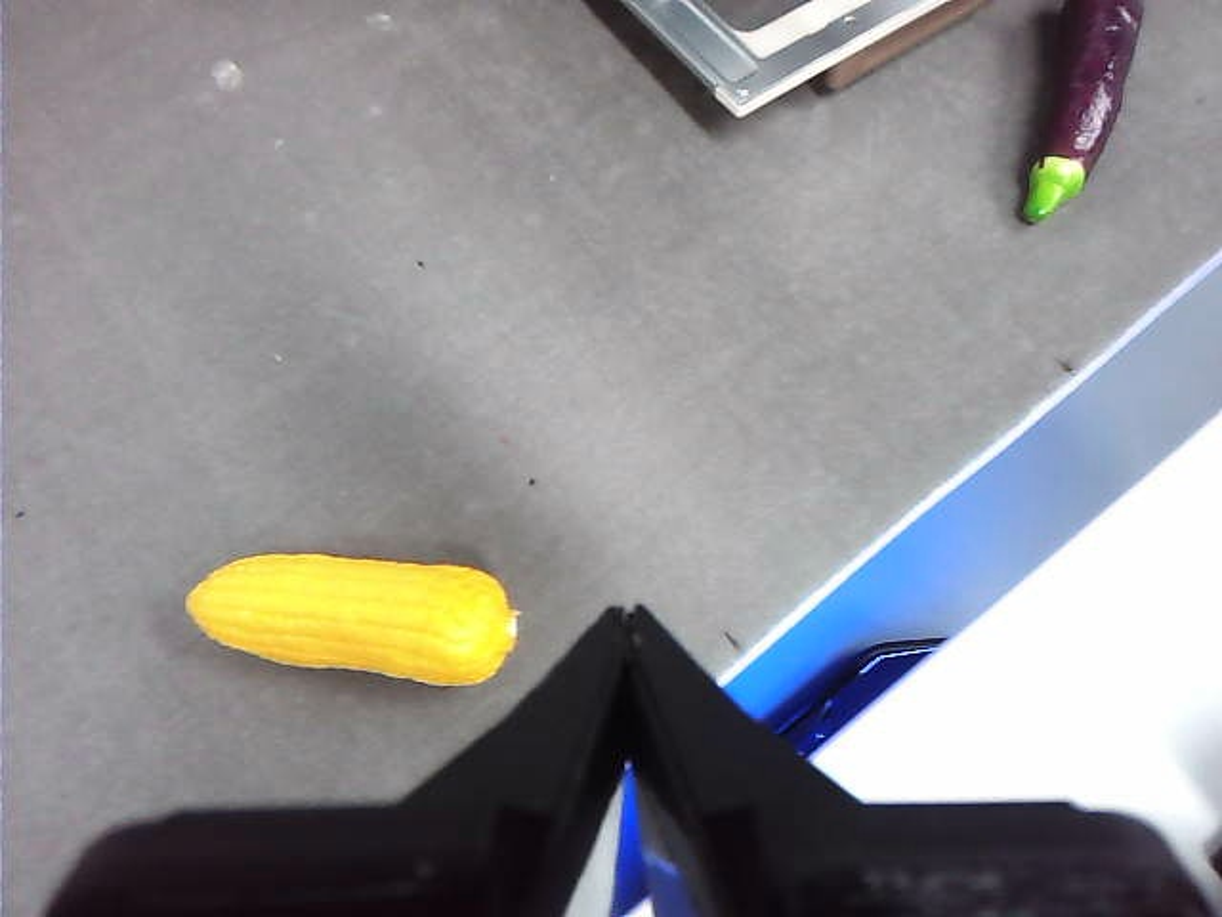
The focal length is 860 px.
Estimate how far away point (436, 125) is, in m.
0.483
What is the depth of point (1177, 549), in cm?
39.6
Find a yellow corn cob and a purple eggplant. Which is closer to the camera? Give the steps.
Yellow corn cob: at (440, 625), depth ≈ 33.3 cm
Purple eggplant: at (1058, 172), depth ≈ 44.3 cm
Compare the depths: 33.3 < 44.3
Answer: yellow corn cob
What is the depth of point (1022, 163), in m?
0.472
